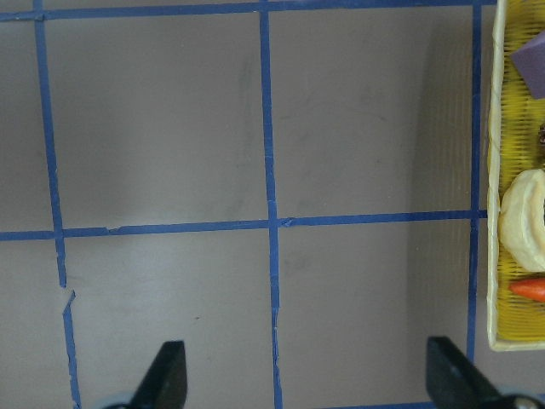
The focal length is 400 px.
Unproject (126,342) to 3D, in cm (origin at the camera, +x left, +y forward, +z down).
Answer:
(17.6, 47.3, 16.5)

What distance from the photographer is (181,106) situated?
0.438 m

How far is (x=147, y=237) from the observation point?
0.457m

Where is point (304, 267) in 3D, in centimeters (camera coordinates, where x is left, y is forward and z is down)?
(-3.7, 46.7, 7.4)

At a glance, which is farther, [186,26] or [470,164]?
[470,164]

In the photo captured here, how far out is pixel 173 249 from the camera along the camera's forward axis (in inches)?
18.08

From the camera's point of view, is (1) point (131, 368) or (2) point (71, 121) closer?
(2) point (71, 121)

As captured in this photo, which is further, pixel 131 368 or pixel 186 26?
pixel 131 368

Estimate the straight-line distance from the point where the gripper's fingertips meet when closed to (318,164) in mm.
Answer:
312

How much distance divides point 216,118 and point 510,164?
337 mm

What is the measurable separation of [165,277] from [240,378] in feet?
0.510

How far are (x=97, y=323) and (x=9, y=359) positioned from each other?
0.383 feet

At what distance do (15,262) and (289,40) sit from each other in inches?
15.78

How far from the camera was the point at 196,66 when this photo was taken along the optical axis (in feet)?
1.420

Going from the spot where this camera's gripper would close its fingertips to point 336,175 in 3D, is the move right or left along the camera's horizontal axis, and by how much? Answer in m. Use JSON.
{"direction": "right", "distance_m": 0.060}

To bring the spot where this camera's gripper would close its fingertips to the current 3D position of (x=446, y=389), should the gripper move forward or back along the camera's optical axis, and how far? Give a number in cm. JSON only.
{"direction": "back", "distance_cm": 3.3}

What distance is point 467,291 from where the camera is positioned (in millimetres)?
477

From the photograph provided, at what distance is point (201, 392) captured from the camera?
48.4 centimetres

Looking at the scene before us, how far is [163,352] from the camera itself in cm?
13.6

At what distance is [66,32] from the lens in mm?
424

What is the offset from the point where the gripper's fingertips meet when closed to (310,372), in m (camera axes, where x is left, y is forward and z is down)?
(-0.033, 0.325, 0.147)

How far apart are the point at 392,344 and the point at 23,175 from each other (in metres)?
0.475

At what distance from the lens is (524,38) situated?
17.04 inches

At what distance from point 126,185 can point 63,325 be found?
18.5 centimetres

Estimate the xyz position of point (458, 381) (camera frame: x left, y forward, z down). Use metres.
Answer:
(-0.056, 0.120, 0.053)
